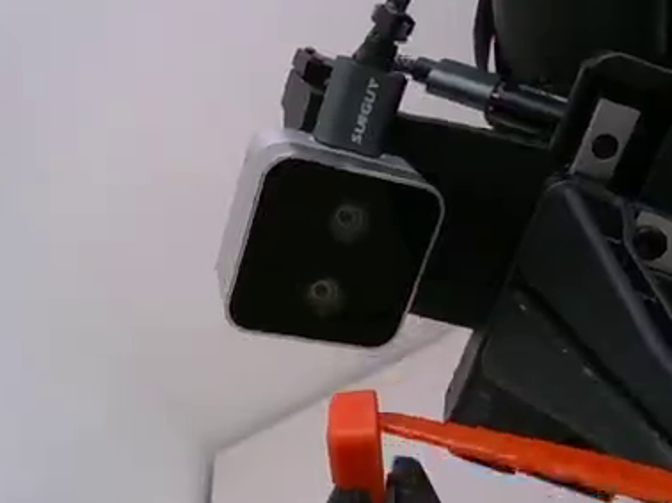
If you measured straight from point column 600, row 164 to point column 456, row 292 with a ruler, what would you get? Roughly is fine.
5cm
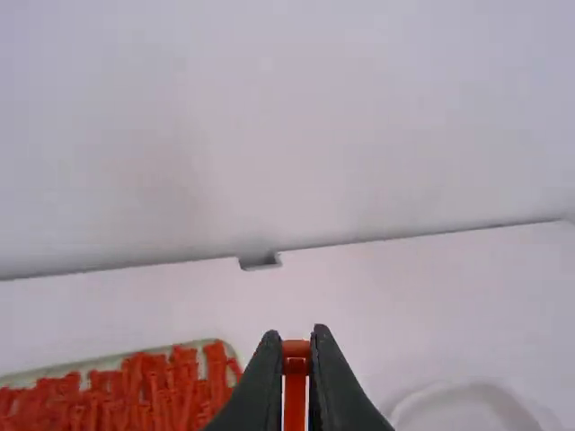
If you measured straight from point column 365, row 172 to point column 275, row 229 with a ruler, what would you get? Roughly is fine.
17cm
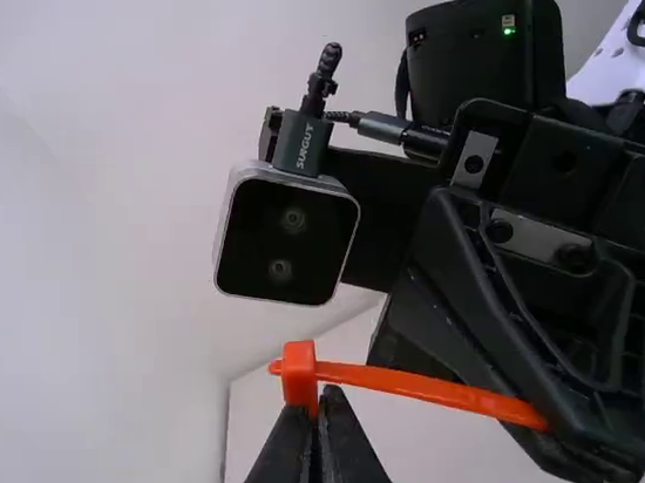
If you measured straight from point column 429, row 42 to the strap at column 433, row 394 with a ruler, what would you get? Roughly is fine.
18cm
